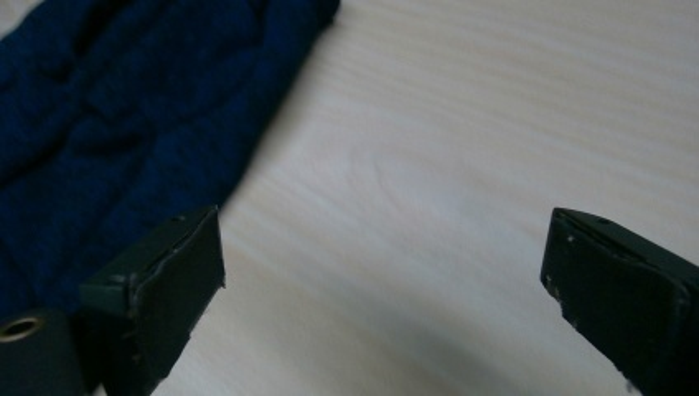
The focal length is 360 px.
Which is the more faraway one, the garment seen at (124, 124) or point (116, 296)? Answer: The farther one is the garment seen at (124, 124).
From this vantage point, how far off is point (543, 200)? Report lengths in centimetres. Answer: I'd say 15.7 cm.
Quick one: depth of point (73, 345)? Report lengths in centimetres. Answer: About 5.4 cm.
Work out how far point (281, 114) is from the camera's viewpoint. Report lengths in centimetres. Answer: Point (281, 114) sits about 19.3 cm away.
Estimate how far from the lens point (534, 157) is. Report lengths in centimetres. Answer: 16.7 cm from the camera.
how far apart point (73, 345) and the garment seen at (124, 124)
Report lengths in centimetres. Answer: Straight line: 17.7 cm.
